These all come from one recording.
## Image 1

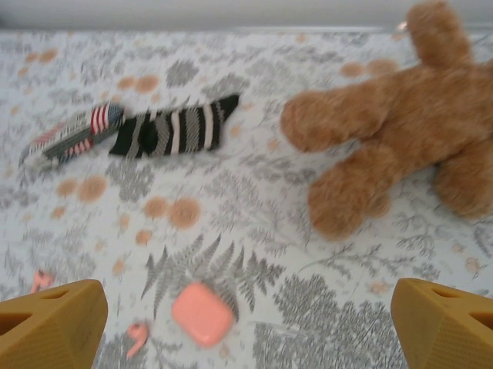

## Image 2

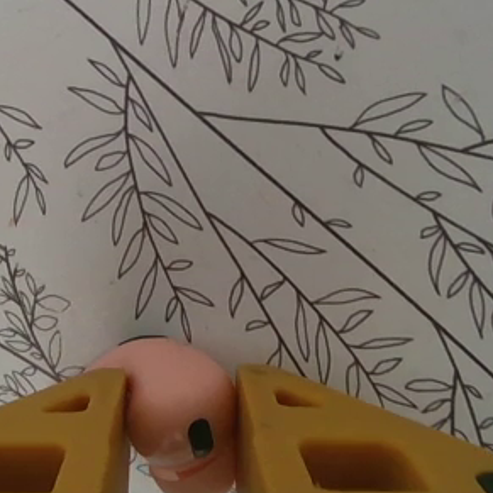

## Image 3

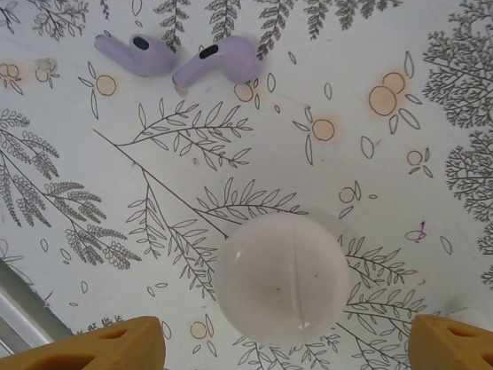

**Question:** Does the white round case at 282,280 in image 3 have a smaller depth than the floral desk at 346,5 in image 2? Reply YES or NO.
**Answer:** NO

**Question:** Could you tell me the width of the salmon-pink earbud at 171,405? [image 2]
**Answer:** 1.5 centimeters

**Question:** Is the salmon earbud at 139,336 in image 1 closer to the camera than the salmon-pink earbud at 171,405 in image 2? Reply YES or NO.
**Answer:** NO

